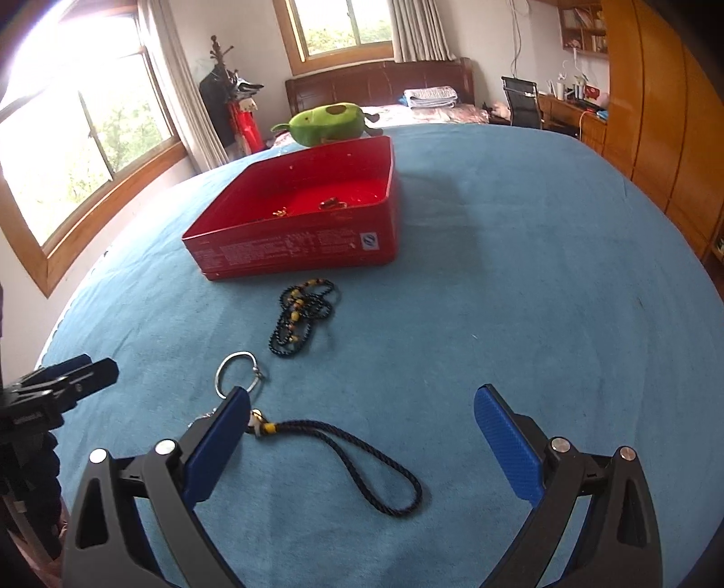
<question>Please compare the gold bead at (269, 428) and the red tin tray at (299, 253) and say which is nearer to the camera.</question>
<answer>the gold bead</answer>
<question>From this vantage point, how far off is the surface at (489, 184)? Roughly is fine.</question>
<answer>That's 35 cm.</answer>
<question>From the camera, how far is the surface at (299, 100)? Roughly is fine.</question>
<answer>Its depth is about 217 cm.</answer>
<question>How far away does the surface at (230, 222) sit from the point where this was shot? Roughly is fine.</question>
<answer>Close to 37 cm.</answer>
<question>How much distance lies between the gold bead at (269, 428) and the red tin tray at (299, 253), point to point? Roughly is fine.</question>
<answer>About 17 cm.</answer>
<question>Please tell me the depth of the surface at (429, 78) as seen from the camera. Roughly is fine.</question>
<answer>The camera is 188 cm from the surface at (429, 78).</answer>
